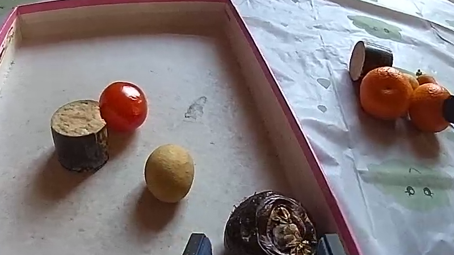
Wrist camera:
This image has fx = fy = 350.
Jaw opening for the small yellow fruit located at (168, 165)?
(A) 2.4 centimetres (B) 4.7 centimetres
(A) 2.4 centimetres
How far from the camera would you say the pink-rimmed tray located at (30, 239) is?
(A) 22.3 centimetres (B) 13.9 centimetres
(B) 13.9 centimetres
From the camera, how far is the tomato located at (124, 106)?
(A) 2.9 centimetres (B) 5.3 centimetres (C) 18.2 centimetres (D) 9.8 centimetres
(C) 18.2 centimetres
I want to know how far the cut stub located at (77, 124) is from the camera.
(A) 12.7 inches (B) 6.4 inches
(B) 6.4 inches
